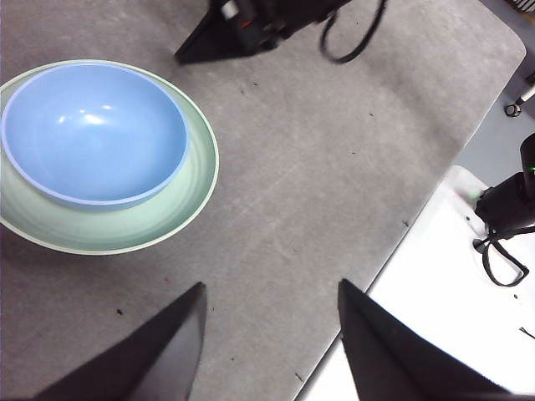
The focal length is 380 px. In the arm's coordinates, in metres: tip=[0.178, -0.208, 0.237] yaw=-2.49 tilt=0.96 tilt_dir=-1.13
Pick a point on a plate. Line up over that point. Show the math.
Plate: pixel (196, 192)
Spot straight below the gripper: (194, 382)
Gap right in the image ≈ -0.021 m
Gap up in the image ≈ 0.143 m
Image right, in the arm's axes = (cos(yaw), sin(yaw)) = (cos(-2.49), sin(-2.49)) = (-0.795, -0.606)
Image up, in the arm's axes = (-sin(yaw), cos(yaw)) = (0.606, -0.795)
Move = gap right × image right + gap up × image up = -0.021 × (-0.795, -0.606) + 0.143 × (0.606, -0.795) = (0.103, -0.101) m
Goal = tip + move = (0.178, -0.208) + (0.103, -0.101) = (0.281, -0.309) m
Length of the move = √(0.103² + (-0.101)²) = 0.144 m
Lined up already (within 0.02 m)? 0.144 ≥ 0.02, so no
